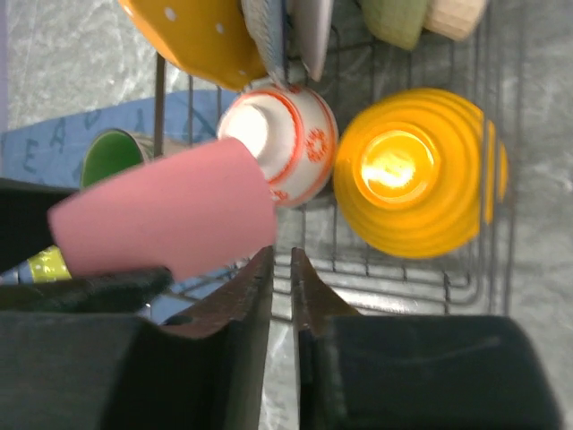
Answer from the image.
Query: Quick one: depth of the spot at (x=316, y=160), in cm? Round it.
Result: Looks like 28 cm.
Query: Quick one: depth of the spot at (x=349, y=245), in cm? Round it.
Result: Looks like 32 cm.
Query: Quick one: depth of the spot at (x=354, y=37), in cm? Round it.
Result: Looks like 31 cm.
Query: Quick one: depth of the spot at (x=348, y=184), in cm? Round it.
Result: Looks like 26 cm.
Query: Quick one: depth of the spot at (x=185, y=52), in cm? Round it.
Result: Looks like 24 cm.
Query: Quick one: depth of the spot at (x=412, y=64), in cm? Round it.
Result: Looks like 29 cm.
